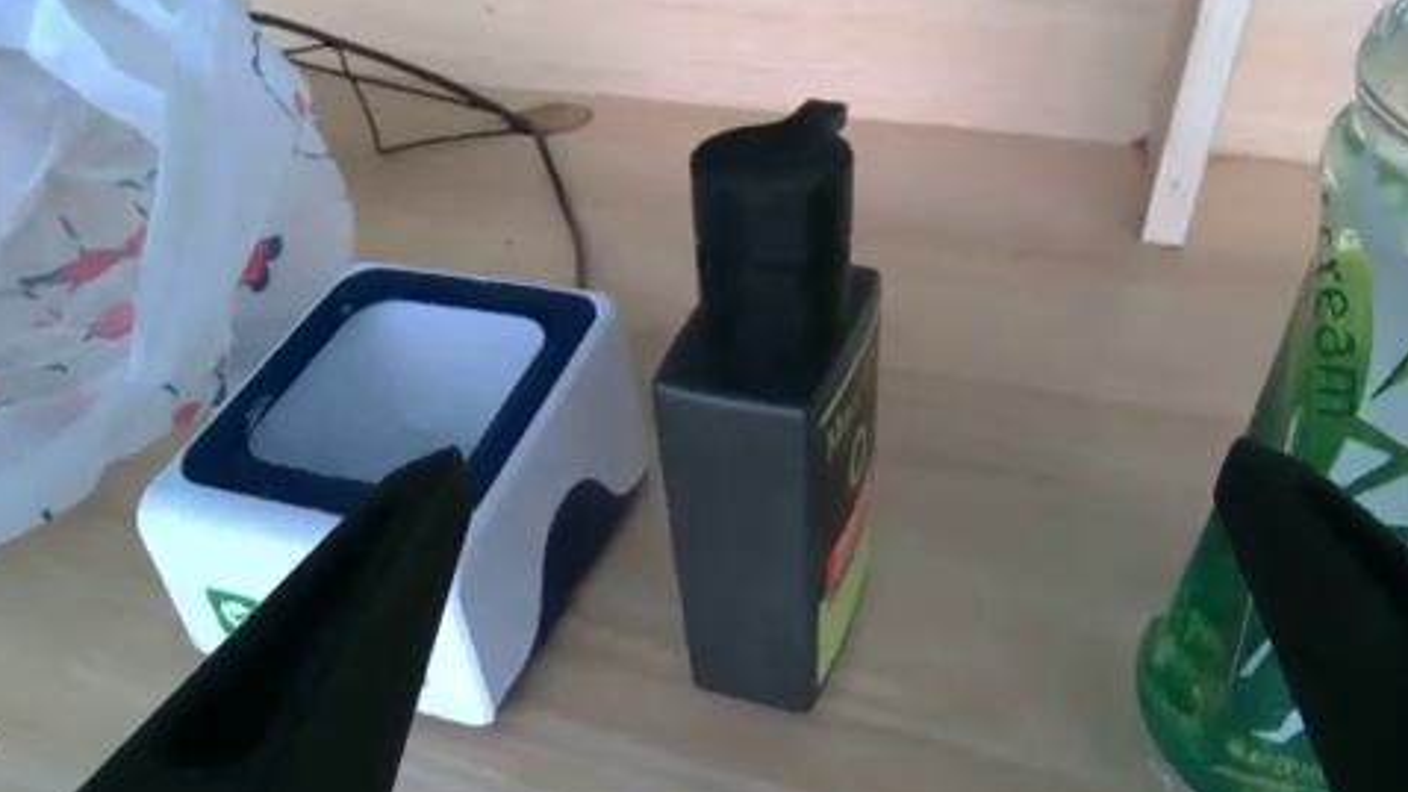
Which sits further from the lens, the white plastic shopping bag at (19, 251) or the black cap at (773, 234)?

the white plastic shopping bag

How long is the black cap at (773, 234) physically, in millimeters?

46 mm

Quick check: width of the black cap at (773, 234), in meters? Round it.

0.03 m

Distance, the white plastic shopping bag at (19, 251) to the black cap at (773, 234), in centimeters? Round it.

46 cm

